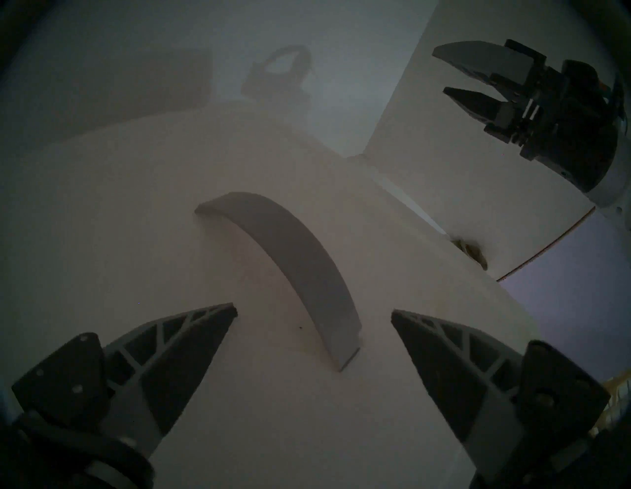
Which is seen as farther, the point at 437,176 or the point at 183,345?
the point at 437,176

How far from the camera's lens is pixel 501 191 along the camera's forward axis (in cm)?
48.6

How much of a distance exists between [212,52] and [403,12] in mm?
389

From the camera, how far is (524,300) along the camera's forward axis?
20.18 inches

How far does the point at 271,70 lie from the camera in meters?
0.353

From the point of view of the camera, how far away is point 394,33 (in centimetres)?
42.4

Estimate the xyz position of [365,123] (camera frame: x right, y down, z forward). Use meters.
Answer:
(0.139, -0.325, 0.627)

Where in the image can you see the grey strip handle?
(293, 269)

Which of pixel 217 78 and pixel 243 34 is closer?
pixel 243 34

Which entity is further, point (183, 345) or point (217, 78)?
point (217, 78)

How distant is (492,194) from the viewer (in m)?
0.502

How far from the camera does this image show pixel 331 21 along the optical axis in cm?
33.6

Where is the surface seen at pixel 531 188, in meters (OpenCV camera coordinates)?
(0.454, -0.115, 0.433)

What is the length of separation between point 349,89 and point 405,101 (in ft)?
0.588

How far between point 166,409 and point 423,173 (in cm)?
69.1

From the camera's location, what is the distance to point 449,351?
0.232 feet

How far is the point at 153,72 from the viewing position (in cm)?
25.0

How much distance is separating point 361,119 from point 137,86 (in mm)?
509
